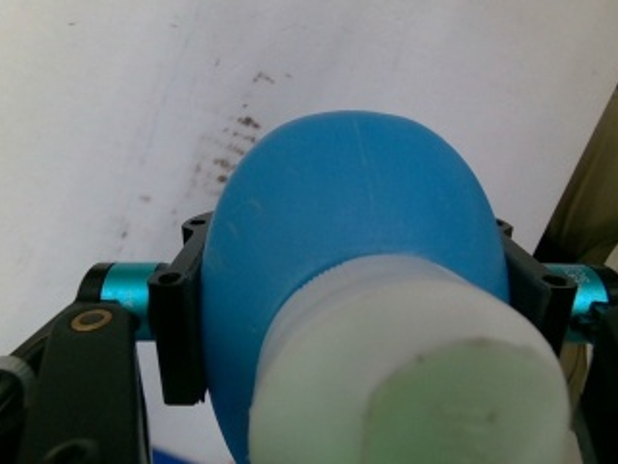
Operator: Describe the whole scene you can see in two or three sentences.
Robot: A blue bottle with a whitish cap fills the middle of the view, held between two black gripper jaws with shiny teal fittings. Behind it is a pale surface with scattered dark brown marks. A brownish area shows along the right edge, and the cap has a greenish patch on it.
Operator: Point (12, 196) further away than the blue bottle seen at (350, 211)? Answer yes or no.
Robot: Yes.
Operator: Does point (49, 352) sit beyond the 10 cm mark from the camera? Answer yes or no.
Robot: No.
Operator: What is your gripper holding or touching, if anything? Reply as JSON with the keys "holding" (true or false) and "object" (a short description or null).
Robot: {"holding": true, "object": "blue bottle with a white cap"}
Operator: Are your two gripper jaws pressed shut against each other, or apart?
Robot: Apart, not fully shut
